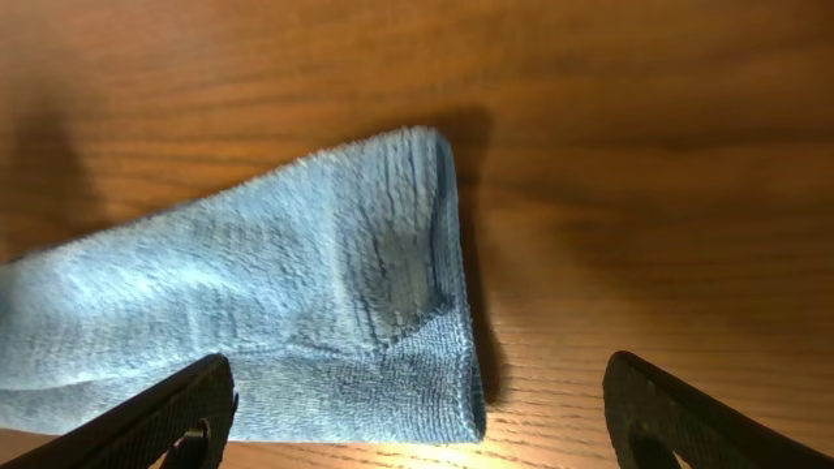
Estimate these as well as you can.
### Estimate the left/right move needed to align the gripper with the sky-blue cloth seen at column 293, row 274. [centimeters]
Approximately 4.5 centimeters left.

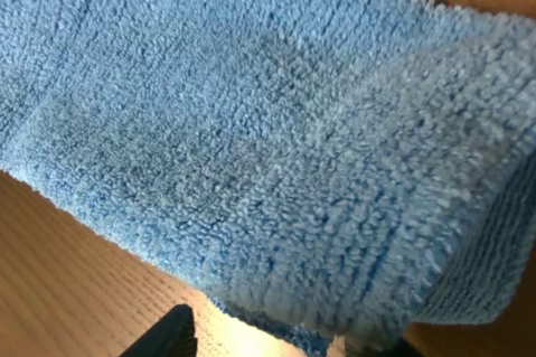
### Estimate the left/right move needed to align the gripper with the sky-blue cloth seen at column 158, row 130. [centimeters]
Approximately 3.1 centimeters left.

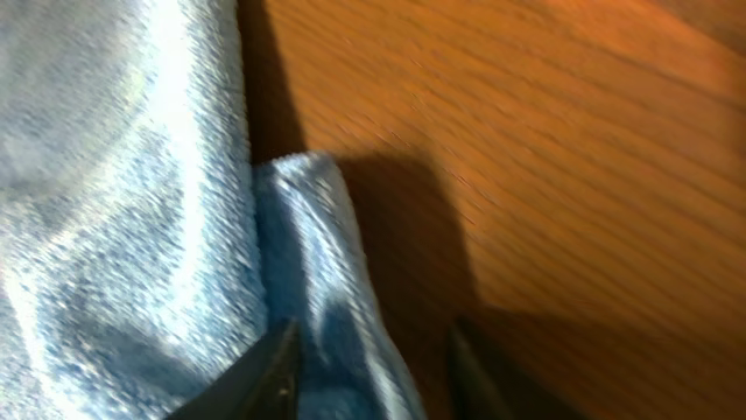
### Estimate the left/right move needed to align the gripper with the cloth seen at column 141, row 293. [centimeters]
Approximately 7.6 centimeters left.

